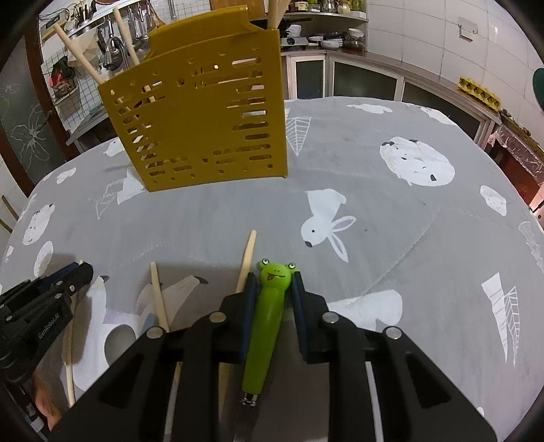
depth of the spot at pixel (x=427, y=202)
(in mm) Looks like 157 mm.
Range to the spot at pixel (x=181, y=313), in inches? Estimated at 4.7 in.
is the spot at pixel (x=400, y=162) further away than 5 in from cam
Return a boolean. True
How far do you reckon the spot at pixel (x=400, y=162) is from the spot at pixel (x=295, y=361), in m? Straight line: 0.215 m.
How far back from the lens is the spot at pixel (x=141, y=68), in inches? It's 3.9 in away.
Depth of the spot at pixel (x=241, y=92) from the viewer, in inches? I'd estimate 5.1 in.
